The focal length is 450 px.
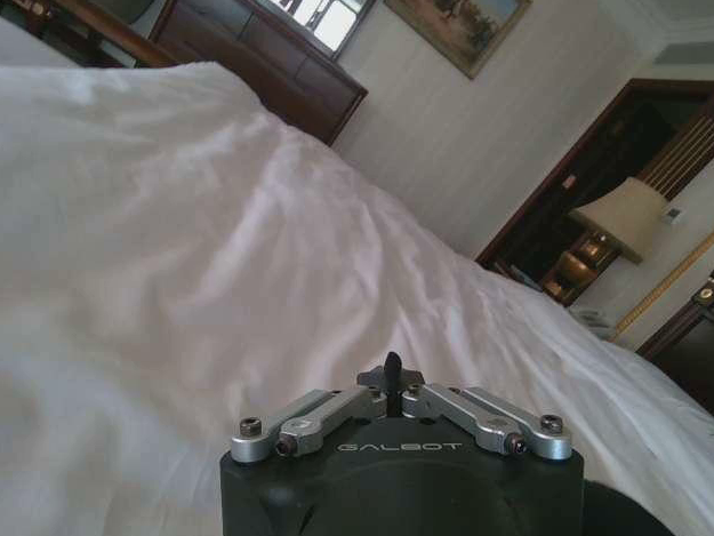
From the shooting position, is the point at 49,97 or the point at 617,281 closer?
the point at 49,97

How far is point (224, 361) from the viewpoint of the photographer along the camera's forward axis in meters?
0.29

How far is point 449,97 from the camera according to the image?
124.59 inches

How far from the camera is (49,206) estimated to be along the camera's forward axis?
27.6 cm

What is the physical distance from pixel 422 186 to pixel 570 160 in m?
1.10

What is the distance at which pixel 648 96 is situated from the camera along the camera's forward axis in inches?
118.56

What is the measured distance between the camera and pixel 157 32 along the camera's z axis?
2422 millimetres

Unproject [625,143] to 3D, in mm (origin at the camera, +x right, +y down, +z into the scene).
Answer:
(1943, -902, 3229)

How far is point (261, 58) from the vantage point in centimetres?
252.3

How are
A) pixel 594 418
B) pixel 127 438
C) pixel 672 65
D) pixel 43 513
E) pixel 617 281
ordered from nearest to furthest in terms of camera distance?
pixel 43 513, pixel 127 438, pixel 594 418, pixel 617 281, pixel 672 65

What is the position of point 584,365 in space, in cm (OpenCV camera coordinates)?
(51.6, 22.0, 100.8)

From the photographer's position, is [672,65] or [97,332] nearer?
[97,332]

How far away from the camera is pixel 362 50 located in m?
2.99

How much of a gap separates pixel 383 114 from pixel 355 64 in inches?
14.74

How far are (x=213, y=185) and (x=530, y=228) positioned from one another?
334.2 centimetres

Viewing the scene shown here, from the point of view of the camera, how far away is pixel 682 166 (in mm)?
2387

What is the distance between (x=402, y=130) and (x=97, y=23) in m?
2.32

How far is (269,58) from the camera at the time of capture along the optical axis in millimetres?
2528

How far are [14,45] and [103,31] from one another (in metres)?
0.25

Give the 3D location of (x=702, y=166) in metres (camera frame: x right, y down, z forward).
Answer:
(1.790, -0.528, 2.306)

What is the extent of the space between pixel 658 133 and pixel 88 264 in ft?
12.21

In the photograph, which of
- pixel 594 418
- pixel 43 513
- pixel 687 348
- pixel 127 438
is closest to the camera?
pixel 43 513
